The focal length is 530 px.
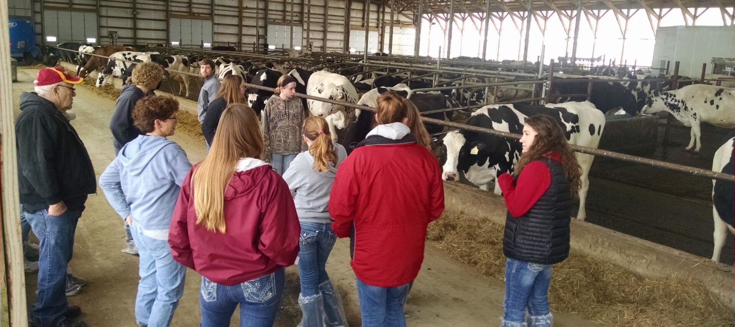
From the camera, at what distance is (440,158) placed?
8.24m

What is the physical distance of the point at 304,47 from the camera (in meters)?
39.8

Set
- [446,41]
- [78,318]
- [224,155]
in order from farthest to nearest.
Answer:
[446,41] → [78,318] → [224,155]

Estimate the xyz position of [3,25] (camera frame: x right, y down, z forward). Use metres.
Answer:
(-0.68, -0.26, 0.99)

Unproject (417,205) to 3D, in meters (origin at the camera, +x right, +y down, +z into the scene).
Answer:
(0.25, 0.21, 2.59)

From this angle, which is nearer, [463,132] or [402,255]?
[402,255]

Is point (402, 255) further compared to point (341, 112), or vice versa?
point (341, 112)

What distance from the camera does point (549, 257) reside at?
274 centimetres

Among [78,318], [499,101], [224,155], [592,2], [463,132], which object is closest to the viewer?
[224,155]

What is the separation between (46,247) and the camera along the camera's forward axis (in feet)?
10.2

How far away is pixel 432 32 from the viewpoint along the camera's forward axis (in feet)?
140

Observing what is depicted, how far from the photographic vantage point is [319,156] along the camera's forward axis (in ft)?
9.61

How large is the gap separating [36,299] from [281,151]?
2.18 m

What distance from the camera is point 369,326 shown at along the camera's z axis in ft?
8.75

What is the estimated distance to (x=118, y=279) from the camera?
13.1 ft

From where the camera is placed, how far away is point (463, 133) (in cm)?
565

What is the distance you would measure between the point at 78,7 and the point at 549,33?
95.4ft

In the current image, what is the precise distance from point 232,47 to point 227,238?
26592 millimetres

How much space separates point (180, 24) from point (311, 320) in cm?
3445

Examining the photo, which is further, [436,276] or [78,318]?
[436,276]

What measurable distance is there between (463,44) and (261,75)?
34348 mm

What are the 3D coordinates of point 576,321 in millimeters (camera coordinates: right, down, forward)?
(1425, 1079, 3596)

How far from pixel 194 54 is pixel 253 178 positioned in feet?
61.7
